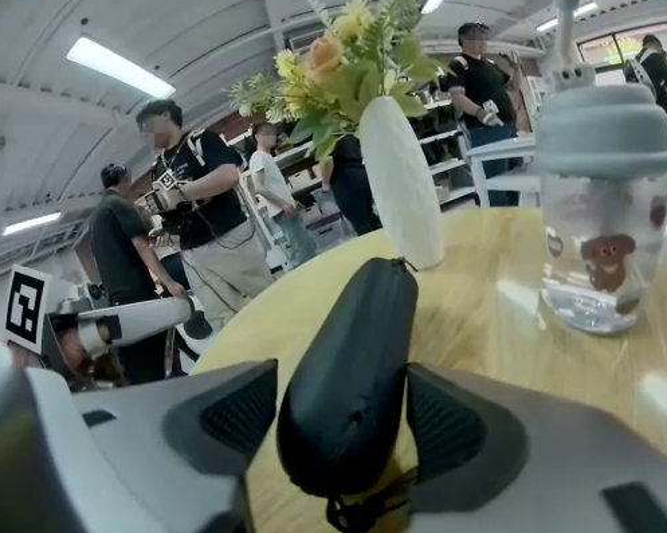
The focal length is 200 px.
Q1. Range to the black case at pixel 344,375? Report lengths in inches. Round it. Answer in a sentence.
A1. The black case at pixel 344,375 sits 3 inches from the camera.

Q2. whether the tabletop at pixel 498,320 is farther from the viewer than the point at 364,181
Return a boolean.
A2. False

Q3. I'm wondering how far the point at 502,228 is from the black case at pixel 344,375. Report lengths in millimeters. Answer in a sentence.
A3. The distance of the black case at pixel 344,375 from the point at 502,228 is about 328 millimeters.

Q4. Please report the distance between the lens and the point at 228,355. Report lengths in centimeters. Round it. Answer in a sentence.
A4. The distance between the lens and the point at 228,355 is 26 centimeters.

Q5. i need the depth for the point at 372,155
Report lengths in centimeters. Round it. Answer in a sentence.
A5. The z-distance from the camera to the point at 372,155 is 20 centimeters.

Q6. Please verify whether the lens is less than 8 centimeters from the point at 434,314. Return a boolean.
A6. False

